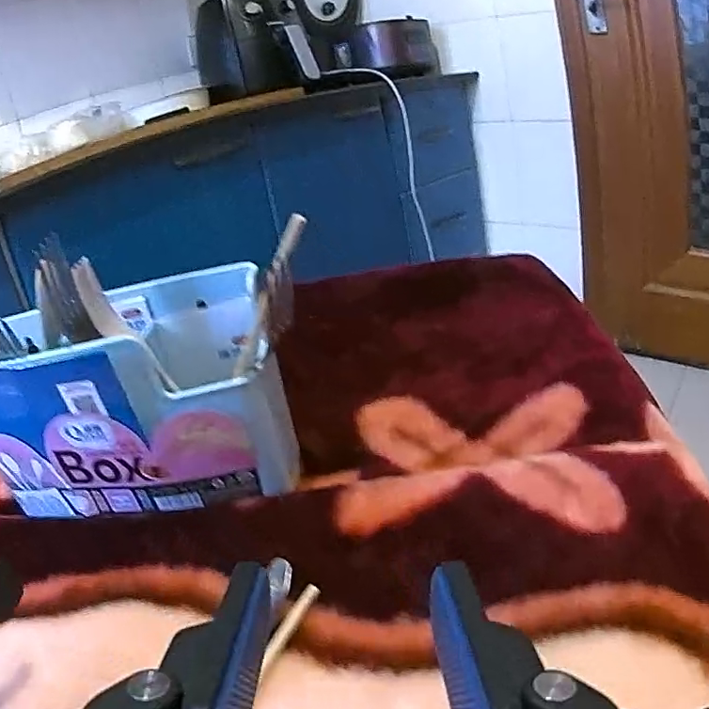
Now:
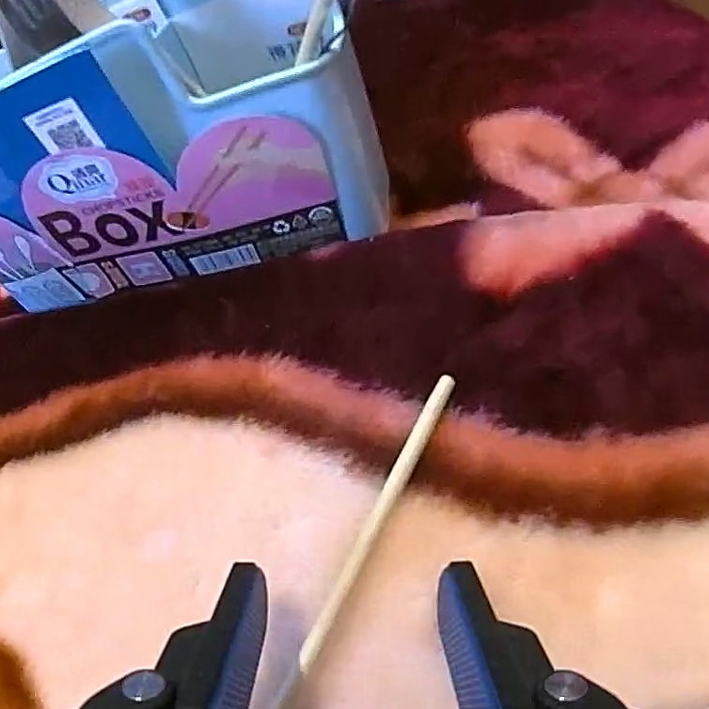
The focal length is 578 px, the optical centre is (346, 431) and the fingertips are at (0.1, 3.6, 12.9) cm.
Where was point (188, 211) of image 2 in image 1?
[157, 466]
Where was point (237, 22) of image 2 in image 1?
[199, 330]
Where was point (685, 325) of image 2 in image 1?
[476, 550]
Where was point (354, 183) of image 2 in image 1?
[269, 459]
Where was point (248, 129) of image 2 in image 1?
[201, 418]
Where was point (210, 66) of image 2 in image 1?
[178, 360]
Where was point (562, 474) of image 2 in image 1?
[379, 642]
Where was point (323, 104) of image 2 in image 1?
[251, 405]
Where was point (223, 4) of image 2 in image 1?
[191, 315]
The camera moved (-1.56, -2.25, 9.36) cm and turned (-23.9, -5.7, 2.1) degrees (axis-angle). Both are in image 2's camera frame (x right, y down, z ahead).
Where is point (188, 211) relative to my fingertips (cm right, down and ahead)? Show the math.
Same point in image 1: (157, 466)
Lens distortion: too large to triangulate
Depth by eye ≈ 18.5 cm
Right of the camera ≈ -5.5 cm
Down from the camera ≈ -7.7 cm
Offset = (right, down, depth) − fingertips = (-5.5, -7.7, 18.5) − (0.1, 3.6, 12.9) = (-5.6, -11.3, 5.6) cm
Between the fingers? no
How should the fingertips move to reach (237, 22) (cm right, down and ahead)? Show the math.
Same point in image 1: (199, 330)
Lens distortion: too large to triangulate
Depth by eye ≈ 17.4 cm
Right of the camera ≈ -4.1 cm
Down from the camera ≈ -15.4 cm
Offset = (right, down, depth) − fingertips = (-4.1, -15.4, 17.4) − (0.1, 3.6, 12.9) = (-4.2, -19.0, 4.5) cm
Between the fingers? no
